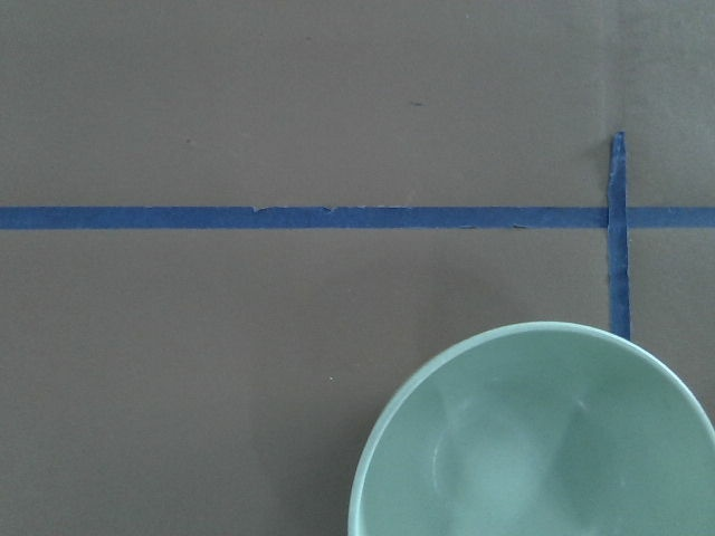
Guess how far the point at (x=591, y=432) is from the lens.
about 21.8cm
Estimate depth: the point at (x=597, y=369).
about 20.3cm
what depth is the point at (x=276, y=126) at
about 22.9cm
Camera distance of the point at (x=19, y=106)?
about 22.2cm
